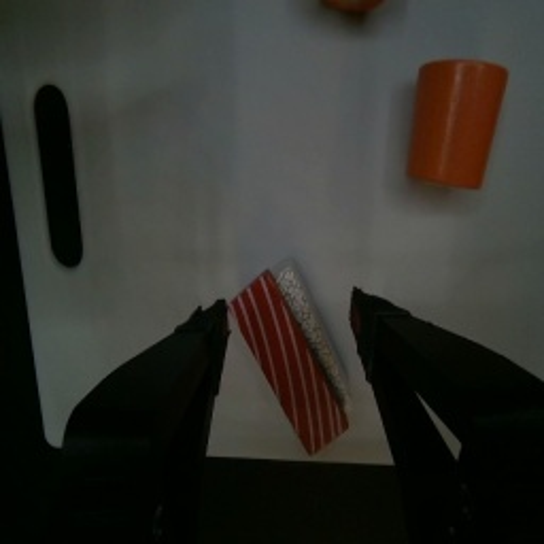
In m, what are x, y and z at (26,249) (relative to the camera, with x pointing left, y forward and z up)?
(0.158, 0.210, 0.010)

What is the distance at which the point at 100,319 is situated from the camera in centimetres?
21.2

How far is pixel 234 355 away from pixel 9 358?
0.518 feet

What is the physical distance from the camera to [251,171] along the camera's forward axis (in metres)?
0.186

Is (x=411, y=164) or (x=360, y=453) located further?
(x=360, y=453)

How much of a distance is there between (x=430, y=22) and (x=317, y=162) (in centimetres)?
7.4

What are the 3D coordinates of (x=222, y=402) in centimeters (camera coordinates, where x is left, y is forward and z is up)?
(3.3, 21.2, -6.3)

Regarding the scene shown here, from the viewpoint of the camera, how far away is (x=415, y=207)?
0.586ft

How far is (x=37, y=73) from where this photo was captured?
0.192 metres

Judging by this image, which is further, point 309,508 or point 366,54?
point 309,508

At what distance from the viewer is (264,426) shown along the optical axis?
0.211 m

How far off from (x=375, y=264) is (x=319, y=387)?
0.059m

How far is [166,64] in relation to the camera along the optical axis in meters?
0.182

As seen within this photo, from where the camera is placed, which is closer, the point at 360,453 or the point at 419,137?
the point at 419,137

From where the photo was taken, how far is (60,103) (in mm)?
193

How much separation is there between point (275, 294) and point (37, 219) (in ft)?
0.508

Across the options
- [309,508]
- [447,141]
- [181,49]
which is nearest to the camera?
[447,141]

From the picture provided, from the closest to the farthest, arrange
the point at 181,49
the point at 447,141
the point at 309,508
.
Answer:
1. the point at 447,141
2. the point at 181,49
3. the point at 309,508

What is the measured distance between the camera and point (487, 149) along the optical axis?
150mm

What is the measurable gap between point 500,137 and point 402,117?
0.163 ft

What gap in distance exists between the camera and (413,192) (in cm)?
17.8

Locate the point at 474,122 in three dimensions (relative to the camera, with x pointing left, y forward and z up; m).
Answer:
(-0.088, 0.145, 0.049)

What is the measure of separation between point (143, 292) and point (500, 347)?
210 mm
